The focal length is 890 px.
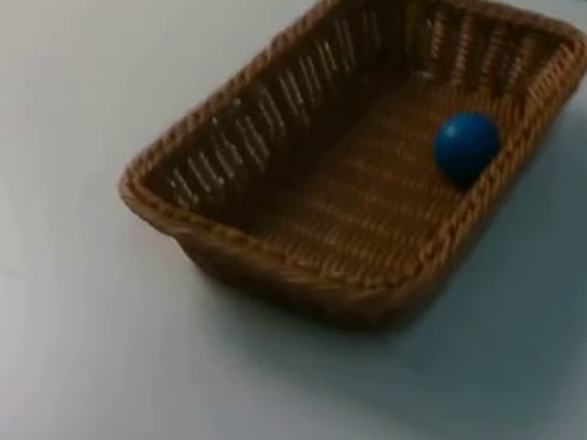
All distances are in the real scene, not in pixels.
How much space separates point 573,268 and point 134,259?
0.268 metres

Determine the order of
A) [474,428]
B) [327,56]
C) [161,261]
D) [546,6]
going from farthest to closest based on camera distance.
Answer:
[546,6], [327,56], [161,261], [474,428]

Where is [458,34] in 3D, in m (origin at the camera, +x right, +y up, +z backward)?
(0.119, 0.134, -0.656)

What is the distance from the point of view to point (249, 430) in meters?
0.463

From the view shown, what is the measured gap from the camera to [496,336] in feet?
1.639

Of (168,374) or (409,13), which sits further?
(409,13)

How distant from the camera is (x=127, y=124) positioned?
664 mm

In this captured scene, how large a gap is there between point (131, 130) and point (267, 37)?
0.151 m

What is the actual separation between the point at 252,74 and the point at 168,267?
14.0 cm

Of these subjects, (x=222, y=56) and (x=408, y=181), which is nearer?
(x=408, y=181)

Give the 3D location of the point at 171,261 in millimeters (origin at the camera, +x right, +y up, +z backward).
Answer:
(-75, -26, -558)

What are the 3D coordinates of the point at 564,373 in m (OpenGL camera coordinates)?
(0.148, -0.083, -0.478)

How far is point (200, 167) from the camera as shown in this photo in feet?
1.867

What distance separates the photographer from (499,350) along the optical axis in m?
0.492

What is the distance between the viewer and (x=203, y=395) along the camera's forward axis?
481 mm

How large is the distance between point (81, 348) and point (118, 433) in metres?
0.065

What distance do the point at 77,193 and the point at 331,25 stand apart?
0.694 ft

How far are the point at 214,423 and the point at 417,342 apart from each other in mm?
122

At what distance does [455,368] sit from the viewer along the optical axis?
48.4cm

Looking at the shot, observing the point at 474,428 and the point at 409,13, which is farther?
the point at 409,13

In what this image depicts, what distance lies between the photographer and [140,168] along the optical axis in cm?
53.5

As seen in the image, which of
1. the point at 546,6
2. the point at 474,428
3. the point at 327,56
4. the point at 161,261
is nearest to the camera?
the point at 474,428

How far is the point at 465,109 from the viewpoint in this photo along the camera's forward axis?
0.650 meters
